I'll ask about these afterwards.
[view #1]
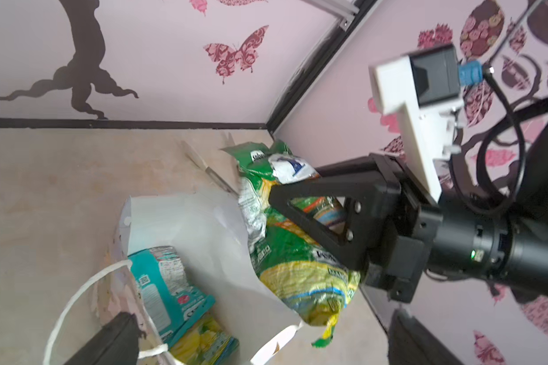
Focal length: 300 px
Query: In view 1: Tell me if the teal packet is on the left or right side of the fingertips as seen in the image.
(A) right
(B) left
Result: B
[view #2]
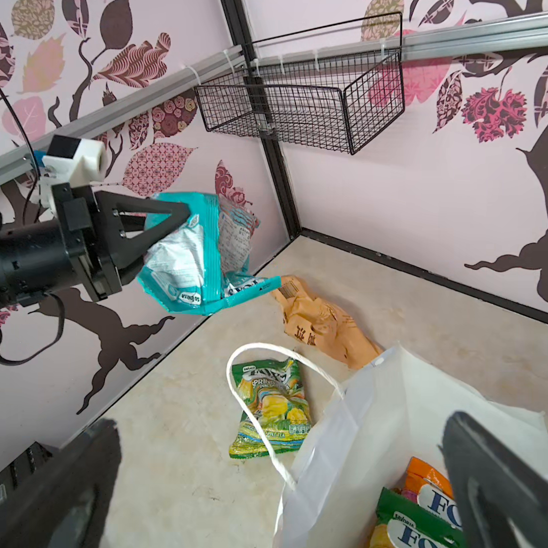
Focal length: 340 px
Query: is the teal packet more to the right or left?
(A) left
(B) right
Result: A
